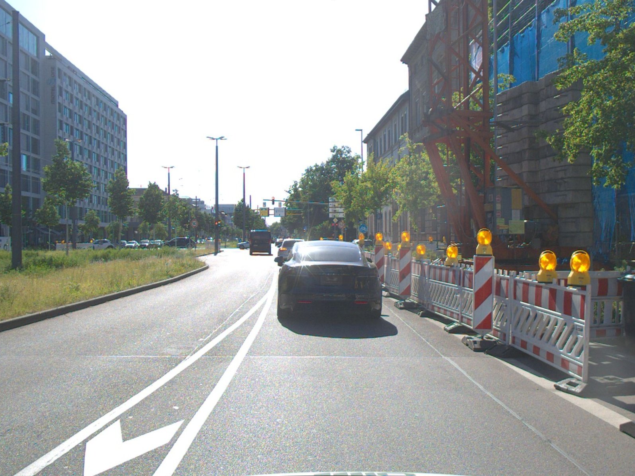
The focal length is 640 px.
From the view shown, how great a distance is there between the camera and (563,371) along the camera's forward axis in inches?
294

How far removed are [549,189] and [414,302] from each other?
14.1 feet

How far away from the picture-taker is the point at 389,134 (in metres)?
60.2

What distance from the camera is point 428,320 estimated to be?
12.2m

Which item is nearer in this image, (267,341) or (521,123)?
(267,341)

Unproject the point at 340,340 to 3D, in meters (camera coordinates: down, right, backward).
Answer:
(1.47, 0.34, -9.61)

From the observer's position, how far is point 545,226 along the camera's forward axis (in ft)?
49.0

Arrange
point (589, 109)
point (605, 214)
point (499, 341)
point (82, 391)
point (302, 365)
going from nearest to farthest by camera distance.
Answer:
point (82, 391) → point (302, 365) → point (499, 341) → point (589, 109) → point (605, 214)

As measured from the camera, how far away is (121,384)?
6720mm

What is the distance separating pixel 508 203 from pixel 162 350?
891cm

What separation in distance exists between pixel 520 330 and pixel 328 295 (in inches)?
135

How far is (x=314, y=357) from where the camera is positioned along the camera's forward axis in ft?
27.1

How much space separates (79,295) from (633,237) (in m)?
13.3

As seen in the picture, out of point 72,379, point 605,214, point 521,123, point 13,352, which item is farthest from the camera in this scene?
point 605,214

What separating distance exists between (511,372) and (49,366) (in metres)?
5.44

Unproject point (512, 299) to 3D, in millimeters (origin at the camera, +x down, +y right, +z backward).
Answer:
(817, 2732, -8908)

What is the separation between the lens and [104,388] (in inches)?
256

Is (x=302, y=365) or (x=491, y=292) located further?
(x=491, y=292)

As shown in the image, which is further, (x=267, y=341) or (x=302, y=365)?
(x=267, y=341)

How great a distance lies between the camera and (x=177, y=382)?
6.88m

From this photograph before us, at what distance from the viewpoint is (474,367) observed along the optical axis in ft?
25.5

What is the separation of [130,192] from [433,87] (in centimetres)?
2815

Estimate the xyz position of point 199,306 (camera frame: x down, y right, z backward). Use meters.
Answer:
(1.42, -2.56, -14.02)
